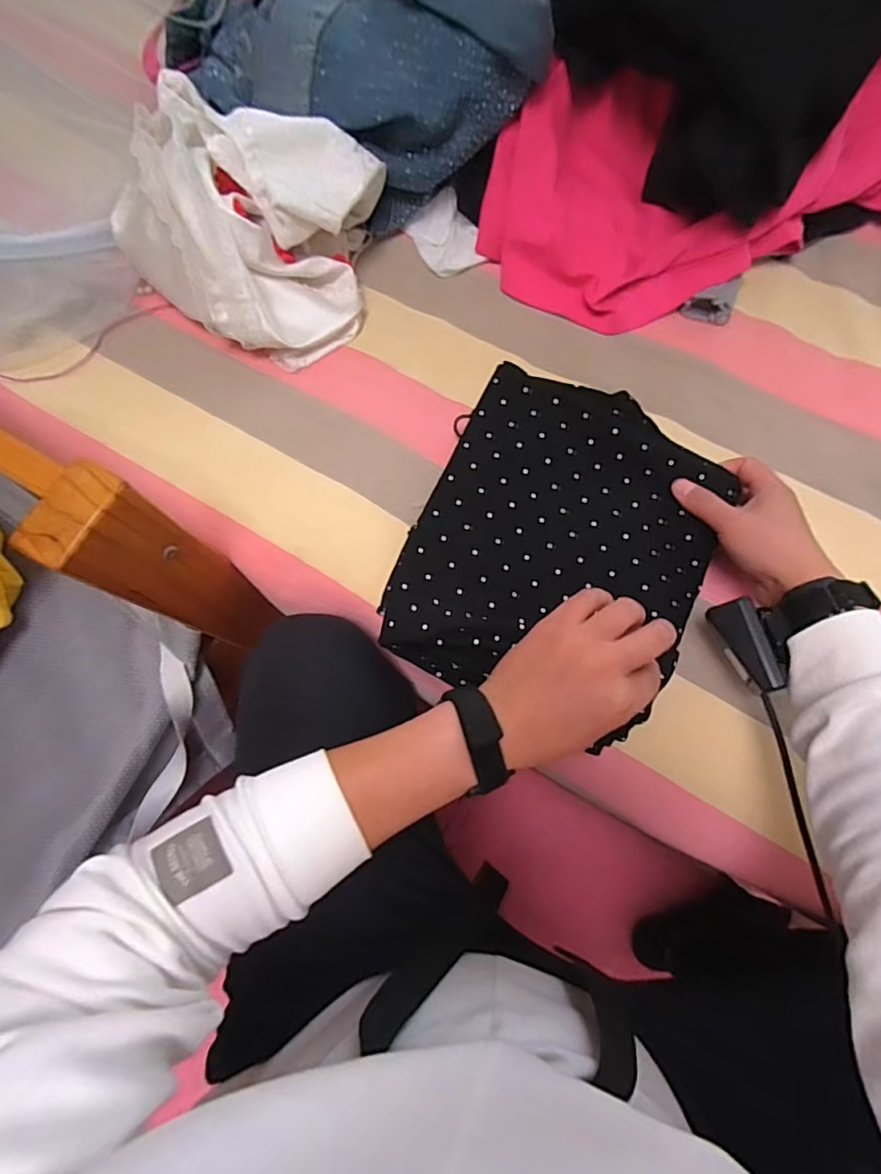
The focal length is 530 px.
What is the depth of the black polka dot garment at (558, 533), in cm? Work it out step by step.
Opposite edges: (592, 388), (474, 686)
Actual size ≈ 26.3 cm
Apparent size = √((592 - 474)² + (686 - 388)²) = 321 px
Distance = focal length × actual size / apparent size = 530 × 26.3 / 321 = 43.4 cm
